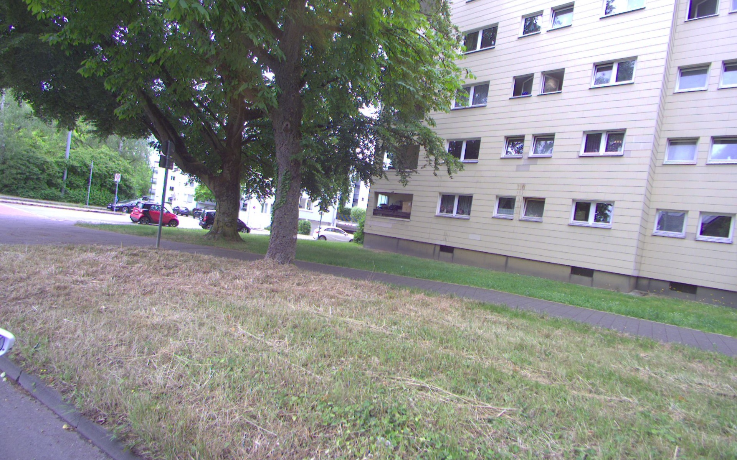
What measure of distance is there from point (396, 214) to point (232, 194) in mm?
9209

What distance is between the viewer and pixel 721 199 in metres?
13.3

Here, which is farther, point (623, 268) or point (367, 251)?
point (367, 251)

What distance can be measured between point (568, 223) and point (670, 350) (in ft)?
34.0

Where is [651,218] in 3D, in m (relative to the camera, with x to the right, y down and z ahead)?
(10.84, -0.81, 14.59)

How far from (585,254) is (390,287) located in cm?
1035

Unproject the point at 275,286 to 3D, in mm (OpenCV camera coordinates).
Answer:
(-1584, 751, 6320)

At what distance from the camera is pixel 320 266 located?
37.4ft

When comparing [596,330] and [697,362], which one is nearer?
[697,362]

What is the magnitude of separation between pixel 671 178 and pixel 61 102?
22684 mm

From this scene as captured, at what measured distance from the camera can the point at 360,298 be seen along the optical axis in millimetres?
6001

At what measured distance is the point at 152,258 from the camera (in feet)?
26.9

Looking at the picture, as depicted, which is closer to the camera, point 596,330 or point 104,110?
point 596,330

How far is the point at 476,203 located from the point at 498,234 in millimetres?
1811

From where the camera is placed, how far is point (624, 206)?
45.7 feet

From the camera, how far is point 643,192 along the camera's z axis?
534 inches

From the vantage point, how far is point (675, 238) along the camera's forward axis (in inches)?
554

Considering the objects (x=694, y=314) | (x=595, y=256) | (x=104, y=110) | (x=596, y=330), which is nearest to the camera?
(x=596, y=330)

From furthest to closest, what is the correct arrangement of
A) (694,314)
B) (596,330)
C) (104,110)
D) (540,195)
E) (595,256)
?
(540,195) → (595,256) → (104,110) → (694,314) → (596,330)

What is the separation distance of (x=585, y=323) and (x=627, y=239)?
9.14 m

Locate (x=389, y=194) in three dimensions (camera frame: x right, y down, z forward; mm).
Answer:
(1235, -2735, 23672)

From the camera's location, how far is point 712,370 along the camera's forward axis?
15.7 ft

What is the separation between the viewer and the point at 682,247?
1392cm
